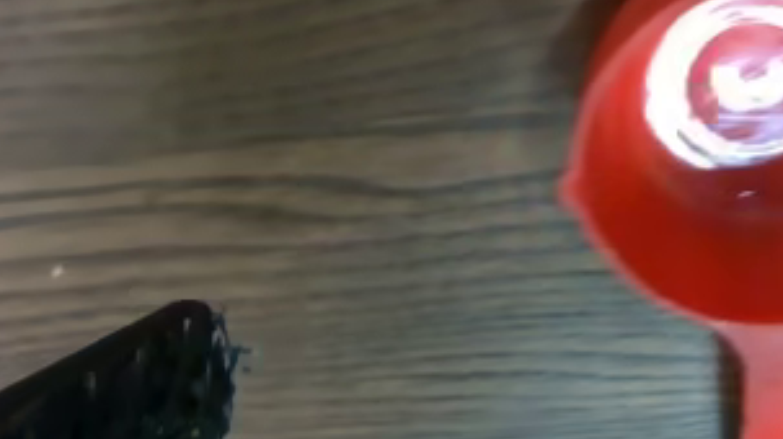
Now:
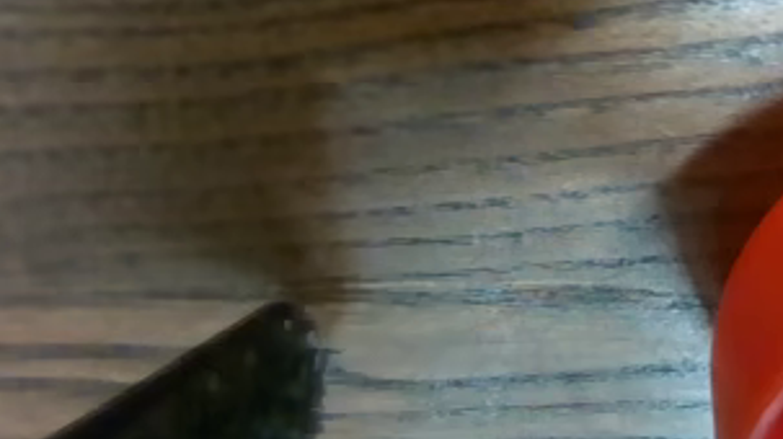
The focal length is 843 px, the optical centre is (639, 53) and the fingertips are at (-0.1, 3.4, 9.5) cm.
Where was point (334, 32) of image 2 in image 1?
out of view
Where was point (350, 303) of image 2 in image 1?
[372, 138]
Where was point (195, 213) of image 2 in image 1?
[271, 81]
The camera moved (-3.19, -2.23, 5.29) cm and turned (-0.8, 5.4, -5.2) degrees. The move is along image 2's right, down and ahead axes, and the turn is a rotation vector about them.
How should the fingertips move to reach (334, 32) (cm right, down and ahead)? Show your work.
In image 1: out of view, so can't triangulate
Depth by eye ≈ 9.1 cm
Right of the camera = (x − centre x) × depth / focal length = (334 − 639) × 9.1 / 843 = -3.3 cm
Down from the camera = (y − centre y) × depth / focal length = (32 − 53) × 9.1 / 843 = -0.2 cm
From the fingertips = (right, down, depth) − fingertips = (-3.3, -0.2, 9.1) − (-0.1, 3.4, 9.5) = (-3.2, -3.6, -0.4) cm
If I closed now, would that point be between the fingertips? no
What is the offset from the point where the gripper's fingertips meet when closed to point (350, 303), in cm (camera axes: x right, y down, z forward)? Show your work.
In image 1: (372, 138)
Lens distortion: small
Corrected for the turn = (372, 138) rotated by (0.8, -5.4, 5.2) degrees = (276, 100)
Shift in y = 100 − 303 = -203 px
Pixels from centre = 100 − 53 = 47 px
Depth = (focal length × move down − pixels from centre × move ahead) / shift = (843 × (-2.23) − 47 × 5.29) / (-203) = (-1879.89 − 248.63) / (-203) = -2128.52 / (-203) = 10.5 cm
Right of the camera = (x − centre x) × depth / focal length = (350 − 639) × 10.5 / 843 = -3.6 cm
Down from the camera = (y − centre y) × depth / focal length = (303 − 53) × 10.5 / 843 = 3.1 cm
From the fingertips = (right, down, depth) − fingertips = (-3.6, 3.1, 10.5) − (-0.1, 3.4, 9.5) = (-3.5, -0.3, 1.0) cm
If I closed now, would that point be between the fingertips? maybe
